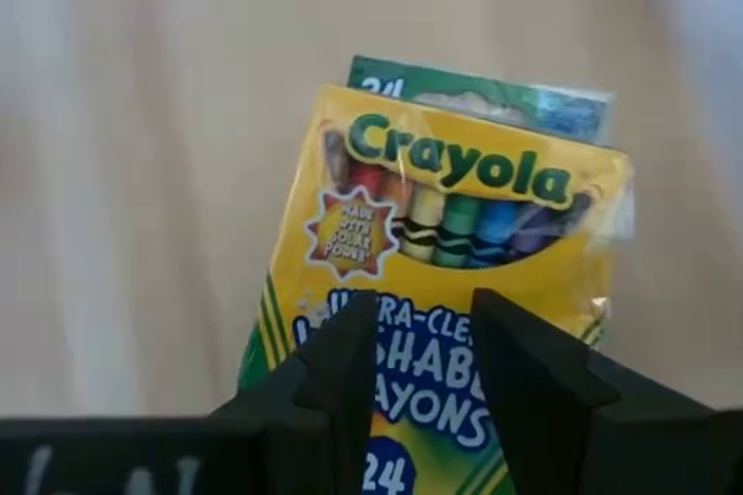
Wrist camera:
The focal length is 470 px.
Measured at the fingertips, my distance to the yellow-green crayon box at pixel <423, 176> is 3cm.
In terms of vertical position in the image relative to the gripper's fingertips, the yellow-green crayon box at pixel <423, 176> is further up.
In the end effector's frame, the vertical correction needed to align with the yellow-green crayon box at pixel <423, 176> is 3cm up.
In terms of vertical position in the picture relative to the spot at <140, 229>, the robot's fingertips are further down.
